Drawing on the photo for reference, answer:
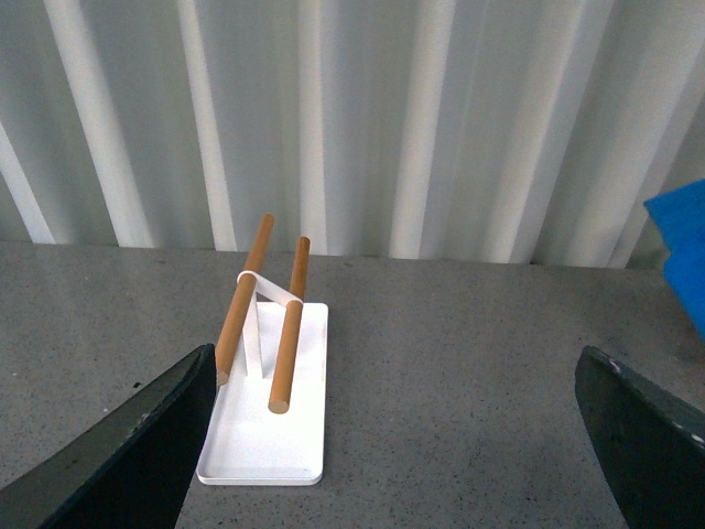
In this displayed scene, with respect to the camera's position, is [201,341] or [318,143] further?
[318,143]

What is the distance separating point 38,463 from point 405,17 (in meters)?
0.600

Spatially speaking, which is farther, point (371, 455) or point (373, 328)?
point (373, 328)

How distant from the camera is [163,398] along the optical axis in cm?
7.8

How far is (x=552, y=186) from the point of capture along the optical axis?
0.648 metres

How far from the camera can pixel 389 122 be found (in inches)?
23.98

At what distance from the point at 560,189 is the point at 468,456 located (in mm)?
454

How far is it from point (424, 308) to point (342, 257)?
0.173 meters

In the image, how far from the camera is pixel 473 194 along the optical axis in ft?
2.215

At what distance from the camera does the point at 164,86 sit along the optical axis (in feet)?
1.921

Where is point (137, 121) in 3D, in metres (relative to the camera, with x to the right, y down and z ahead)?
(-0.295, -0.205, 0.600)

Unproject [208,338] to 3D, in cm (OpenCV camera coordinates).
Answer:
(-17.0, 8.0, 52.1)

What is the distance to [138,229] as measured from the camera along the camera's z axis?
678 mm

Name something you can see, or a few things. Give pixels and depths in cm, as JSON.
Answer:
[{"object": "towel", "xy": [683, 243], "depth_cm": 45.9}, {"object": "desktop", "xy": [463, 375], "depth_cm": 48.9}]

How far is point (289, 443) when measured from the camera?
401mm

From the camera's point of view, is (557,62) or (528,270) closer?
(557,62)

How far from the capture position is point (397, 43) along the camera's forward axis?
54.9cm

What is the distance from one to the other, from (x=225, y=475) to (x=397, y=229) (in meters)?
0.432
